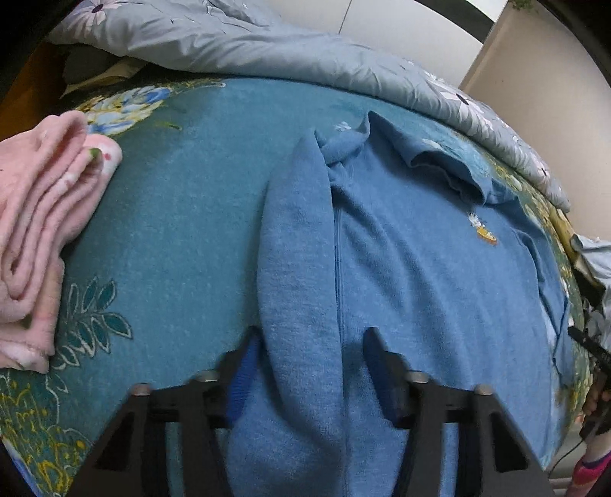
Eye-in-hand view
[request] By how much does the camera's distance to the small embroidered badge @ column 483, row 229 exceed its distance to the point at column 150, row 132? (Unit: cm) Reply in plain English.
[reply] I'd say 4.5 centimetres.
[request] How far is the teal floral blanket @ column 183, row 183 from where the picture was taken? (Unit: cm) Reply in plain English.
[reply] It's about 16.8 centimetres away.
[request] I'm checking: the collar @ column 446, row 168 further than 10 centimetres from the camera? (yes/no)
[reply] yes
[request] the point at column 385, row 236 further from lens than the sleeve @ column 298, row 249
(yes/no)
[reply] yes
